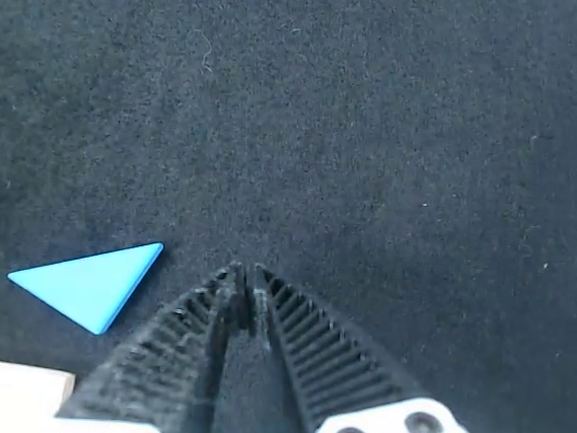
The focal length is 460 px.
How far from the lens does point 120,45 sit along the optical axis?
0.554 ft

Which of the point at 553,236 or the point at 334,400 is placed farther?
the point at 553,236

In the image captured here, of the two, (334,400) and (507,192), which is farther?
(507,192)

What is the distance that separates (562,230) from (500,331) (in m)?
0.045

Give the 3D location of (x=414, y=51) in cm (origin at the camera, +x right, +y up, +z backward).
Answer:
(4.8, 6.4, -17.7)

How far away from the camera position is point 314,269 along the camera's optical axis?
16.0cm

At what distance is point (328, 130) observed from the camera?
0.169 meters

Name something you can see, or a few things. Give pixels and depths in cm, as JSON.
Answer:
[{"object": "black cloth worktop", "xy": [421, 134], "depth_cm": 17.1}, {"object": "light blue plastic triangle", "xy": [86, 282], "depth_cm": 14.6}]

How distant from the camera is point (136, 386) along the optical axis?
0.085 m

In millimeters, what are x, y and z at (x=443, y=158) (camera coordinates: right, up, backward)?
(58, 22, -170)

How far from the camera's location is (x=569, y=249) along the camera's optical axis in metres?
0.168

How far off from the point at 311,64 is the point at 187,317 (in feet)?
0.362

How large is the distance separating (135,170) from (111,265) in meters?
0.034

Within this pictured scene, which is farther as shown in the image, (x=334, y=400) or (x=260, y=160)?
(x=260, y=160)

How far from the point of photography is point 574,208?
0.171 metres

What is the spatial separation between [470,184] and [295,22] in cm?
8.9

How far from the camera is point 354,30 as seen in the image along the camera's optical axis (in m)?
0.177

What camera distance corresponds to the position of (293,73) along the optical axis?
17.2 centimetres
